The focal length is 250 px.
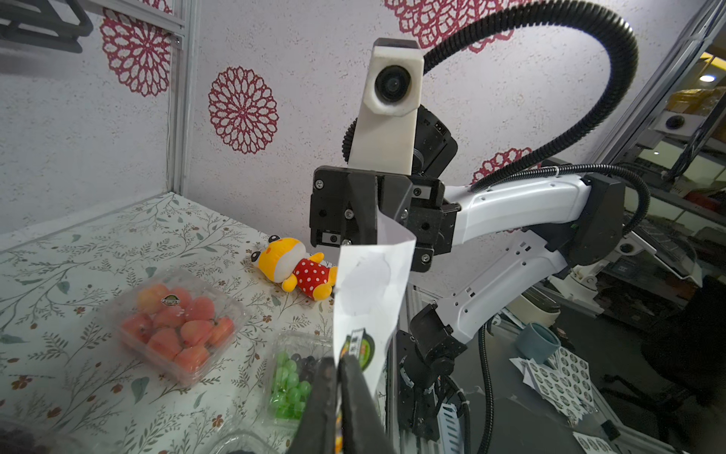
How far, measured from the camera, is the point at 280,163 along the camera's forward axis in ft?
2.349

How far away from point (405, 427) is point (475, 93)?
0.654 metres

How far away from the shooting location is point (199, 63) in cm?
66.2

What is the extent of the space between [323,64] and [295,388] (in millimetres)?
625

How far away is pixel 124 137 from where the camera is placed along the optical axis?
604 millimetres

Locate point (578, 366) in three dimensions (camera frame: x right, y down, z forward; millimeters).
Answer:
(645, 369, 700)

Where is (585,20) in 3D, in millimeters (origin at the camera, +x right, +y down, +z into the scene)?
(120, -95, 127)

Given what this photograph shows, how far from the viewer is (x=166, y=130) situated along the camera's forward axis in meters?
0.707

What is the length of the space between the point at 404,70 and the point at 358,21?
52.2cm

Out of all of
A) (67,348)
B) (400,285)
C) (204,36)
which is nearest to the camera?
(400,285)

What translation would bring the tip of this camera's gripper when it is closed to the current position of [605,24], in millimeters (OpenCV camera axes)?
(128, -142, 30)

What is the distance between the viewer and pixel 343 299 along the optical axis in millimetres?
81

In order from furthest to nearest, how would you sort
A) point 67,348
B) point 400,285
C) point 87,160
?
point 87,160
point 67,348
point 400,285

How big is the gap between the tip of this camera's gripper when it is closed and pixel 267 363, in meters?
0.401

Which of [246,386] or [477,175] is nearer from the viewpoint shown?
[246,386]

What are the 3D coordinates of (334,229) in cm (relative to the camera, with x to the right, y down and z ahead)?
(-0.9, 0.4, 20.1)

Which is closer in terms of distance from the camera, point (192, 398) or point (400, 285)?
point (400, 285)

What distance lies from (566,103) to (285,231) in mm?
752

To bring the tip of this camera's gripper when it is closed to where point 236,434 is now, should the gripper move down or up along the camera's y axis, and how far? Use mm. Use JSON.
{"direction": "down", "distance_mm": 211}

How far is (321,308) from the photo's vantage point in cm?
57.0

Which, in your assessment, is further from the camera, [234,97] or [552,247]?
[234,97]

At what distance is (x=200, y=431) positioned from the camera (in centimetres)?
32.9

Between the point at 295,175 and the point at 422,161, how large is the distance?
1.736ft

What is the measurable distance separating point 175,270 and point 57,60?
1.313ft

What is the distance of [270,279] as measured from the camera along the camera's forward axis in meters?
0.566

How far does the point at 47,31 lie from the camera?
1.224 ft

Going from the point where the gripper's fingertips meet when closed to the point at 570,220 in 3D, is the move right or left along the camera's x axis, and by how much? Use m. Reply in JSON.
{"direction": "right", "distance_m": 0.283}
